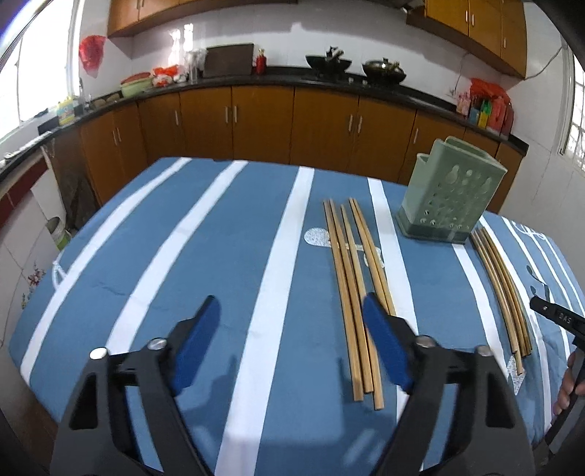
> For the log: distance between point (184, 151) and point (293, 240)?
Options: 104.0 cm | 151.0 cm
151.0 cm
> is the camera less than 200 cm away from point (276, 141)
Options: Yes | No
Yes
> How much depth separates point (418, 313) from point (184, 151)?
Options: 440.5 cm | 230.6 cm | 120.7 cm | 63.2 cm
120.7 cm
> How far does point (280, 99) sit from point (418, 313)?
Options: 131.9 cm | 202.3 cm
131.9 cm
